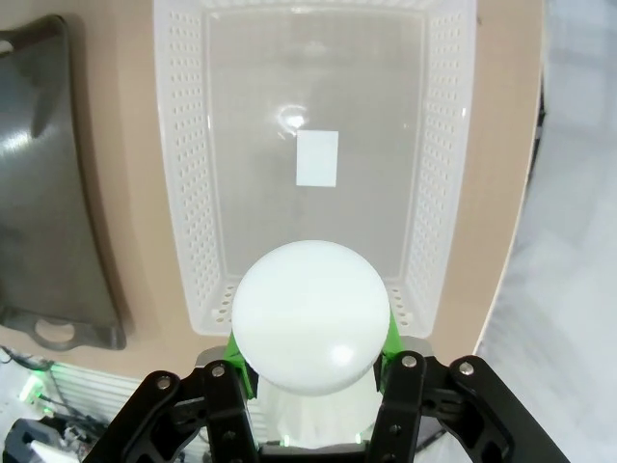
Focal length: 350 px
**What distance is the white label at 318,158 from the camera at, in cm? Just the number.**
30.0

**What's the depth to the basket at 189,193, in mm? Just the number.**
261

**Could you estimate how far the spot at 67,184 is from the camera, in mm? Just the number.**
308

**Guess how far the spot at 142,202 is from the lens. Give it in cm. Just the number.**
32.2

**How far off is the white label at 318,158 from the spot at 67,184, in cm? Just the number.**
26.5

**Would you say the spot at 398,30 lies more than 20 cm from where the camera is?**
yes

